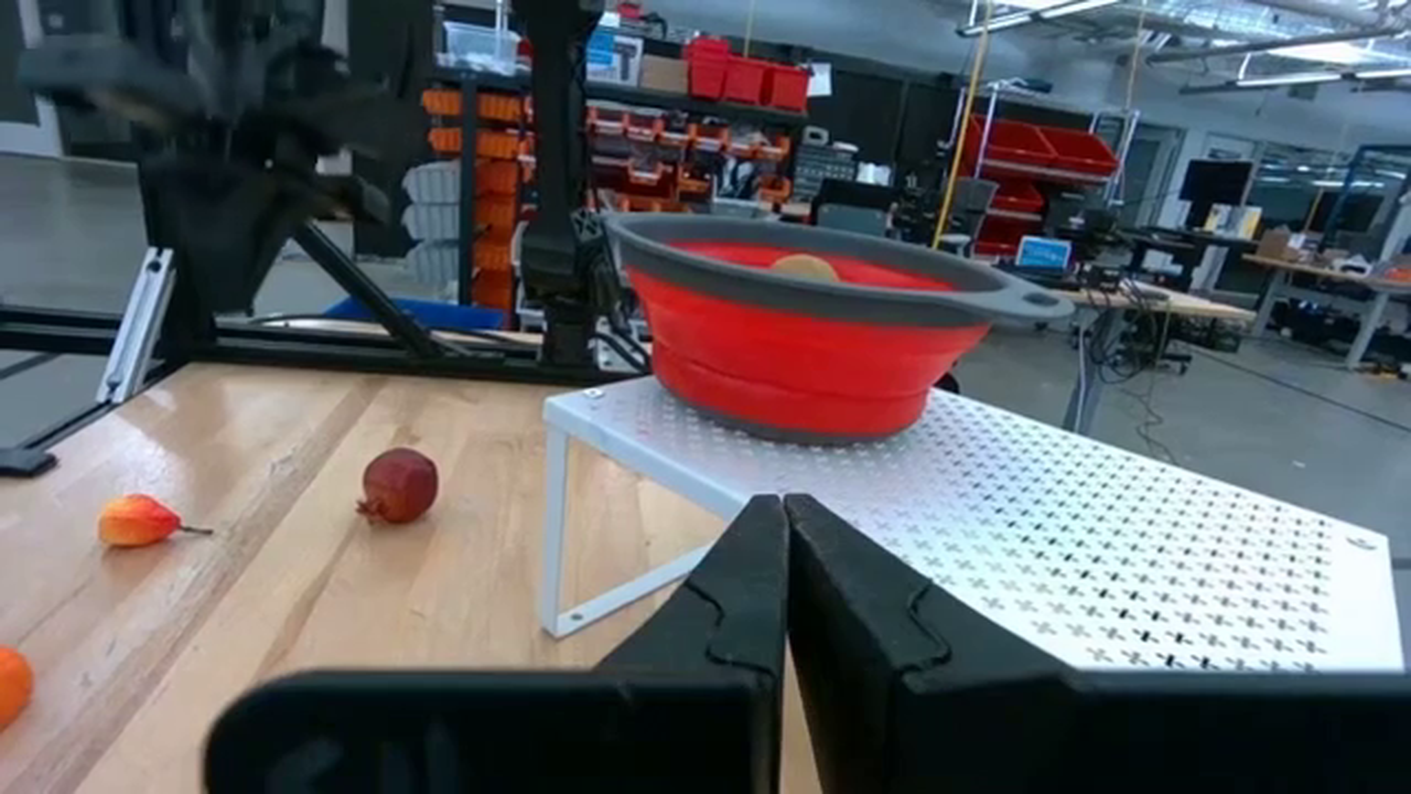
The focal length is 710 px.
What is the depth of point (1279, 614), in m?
0.24
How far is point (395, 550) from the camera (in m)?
0.44
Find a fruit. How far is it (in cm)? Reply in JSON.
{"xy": [400, 475], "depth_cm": 45.9}
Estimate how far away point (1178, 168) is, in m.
4.98
